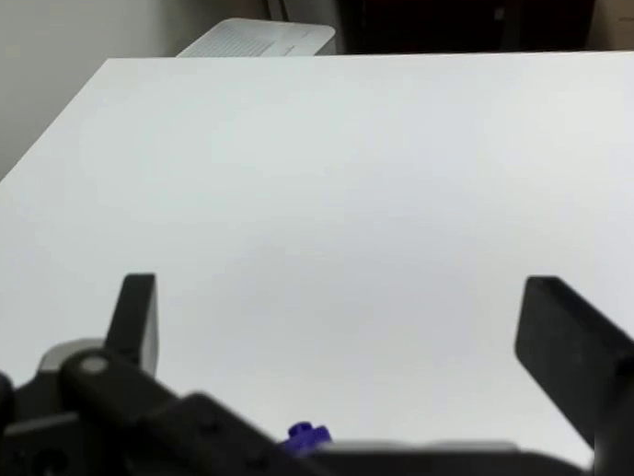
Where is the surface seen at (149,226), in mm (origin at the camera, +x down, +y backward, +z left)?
(-8, -458, 116)

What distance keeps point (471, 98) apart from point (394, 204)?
0.455 ft

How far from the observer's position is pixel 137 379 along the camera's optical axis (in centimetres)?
11.0

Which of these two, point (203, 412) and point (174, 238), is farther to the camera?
point (174, 238)

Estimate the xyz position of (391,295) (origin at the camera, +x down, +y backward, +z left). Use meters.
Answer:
(0.032, -0.393, -0.041)

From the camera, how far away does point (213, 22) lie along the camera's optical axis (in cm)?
145.8

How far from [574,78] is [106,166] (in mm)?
366

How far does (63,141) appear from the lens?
0.55 meters

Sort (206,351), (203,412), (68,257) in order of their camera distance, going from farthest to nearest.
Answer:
(68,257) > (206,351) > (203,412)

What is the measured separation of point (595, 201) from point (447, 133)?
0.375 feet

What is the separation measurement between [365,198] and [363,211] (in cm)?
1.3

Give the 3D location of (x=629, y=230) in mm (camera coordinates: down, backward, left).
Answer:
(-5, -416, -175)

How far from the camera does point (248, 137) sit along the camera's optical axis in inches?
20.75

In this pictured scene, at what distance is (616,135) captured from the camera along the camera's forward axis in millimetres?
485

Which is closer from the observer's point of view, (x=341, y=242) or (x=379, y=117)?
(x=341, y=242)

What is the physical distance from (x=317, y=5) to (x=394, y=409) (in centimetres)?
165.3

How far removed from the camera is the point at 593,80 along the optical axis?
0.54 m

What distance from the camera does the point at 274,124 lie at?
0.54 metres

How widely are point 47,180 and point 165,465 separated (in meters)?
0.47

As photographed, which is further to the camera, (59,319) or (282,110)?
(282,110)

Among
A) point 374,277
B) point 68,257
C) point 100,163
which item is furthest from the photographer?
point 100,163

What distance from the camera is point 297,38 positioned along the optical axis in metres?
1.19

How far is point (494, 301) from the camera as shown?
38.5 cm
